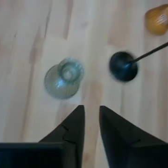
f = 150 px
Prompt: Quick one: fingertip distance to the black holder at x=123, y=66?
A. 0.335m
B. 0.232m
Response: B

